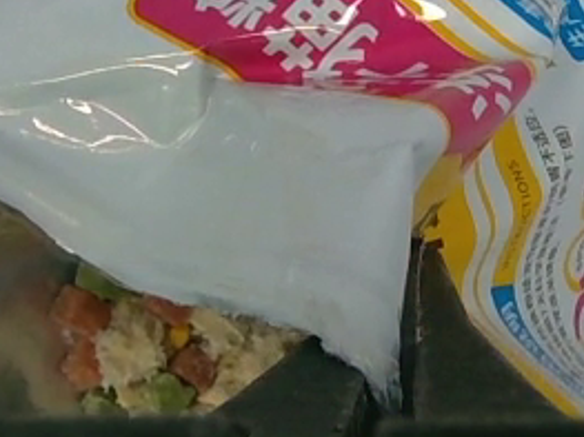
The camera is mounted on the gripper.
Q1. Quick one: depth of the point at <134, 123>? Tell me briefly.
A1. Around 5.7 in.

Q2. what is distance of the point at <414, 34> to the camera
Tell me briefly.
A2. Somewhere near 6.0 in.

Q3. How far back from the lens is the point at <383, 83>? Answer in a sentence.
A3. That's 5.8 in.

Q4. Along the viewing direction, how far away is the point at <538, 253>? Answer in a sentence.
A4. It's 6.8 in away.

